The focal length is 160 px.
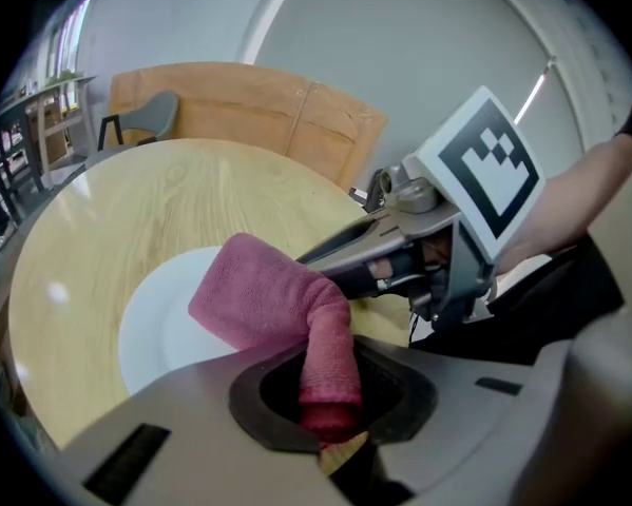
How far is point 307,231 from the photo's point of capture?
0.230 metres

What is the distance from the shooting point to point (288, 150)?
0.773 meters

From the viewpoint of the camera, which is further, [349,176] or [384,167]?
[384,167]

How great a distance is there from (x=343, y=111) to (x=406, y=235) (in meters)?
0.885

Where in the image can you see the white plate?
[156,327]

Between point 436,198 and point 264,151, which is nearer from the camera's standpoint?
point 436,198

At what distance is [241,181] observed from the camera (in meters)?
0.248

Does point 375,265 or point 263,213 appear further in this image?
point 263,213

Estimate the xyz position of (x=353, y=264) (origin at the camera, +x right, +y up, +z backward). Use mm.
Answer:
(24, -7, -98)

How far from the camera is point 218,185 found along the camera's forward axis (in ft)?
0.722

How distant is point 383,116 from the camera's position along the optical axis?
61.6 cm

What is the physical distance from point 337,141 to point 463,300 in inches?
35.25

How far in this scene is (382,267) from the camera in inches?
3.74

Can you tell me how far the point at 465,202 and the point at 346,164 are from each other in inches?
34.78

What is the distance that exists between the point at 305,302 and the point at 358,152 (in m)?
0.894

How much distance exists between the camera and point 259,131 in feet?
2.322

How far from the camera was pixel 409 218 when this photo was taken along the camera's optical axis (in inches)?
3.40

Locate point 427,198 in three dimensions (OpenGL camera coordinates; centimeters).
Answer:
(6.3, 3.1, -7.6)
